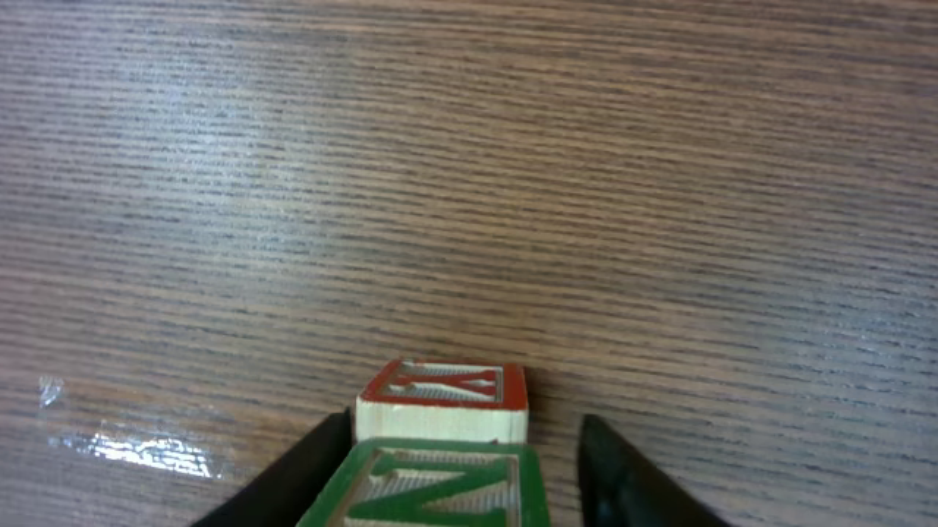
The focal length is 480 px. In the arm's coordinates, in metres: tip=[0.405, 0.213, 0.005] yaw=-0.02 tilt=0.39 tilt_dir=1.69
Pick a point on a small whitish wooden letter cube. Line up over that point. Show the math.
Small whitish wooden letter cube: pixel (428, 400)
Going straight down, the gripper lands at: (463, 436)
Gap right in the picture ≈ -0.005 m
Gap up in the picture ≈ 0.012 m
Picture right, in the arm's axes = (cos(yaw), sin(yaw)) = (cos(-0.02), sin(-0.02)) = (1.000, -0.020)
Picture up, in the arm's axes = (-sin(yaw), cos(yaw)) = (0.020, 1.000)
Move = gap right × picture right + gap up × picture up = -0.005 × (1.000, -0.020) + 0.012 × (0.020, 1.000) = (-0.005, 0.012) m
Target = tip + move = (0.405, 0.213) + (-0.005, 0.012) = (0.400, 0.225) m
Distance to move = √((-0.005)² + 0.012²) = 0.013 m
Lined up before moving (within 0.02 m)? 0.013 < 0.02, so yes
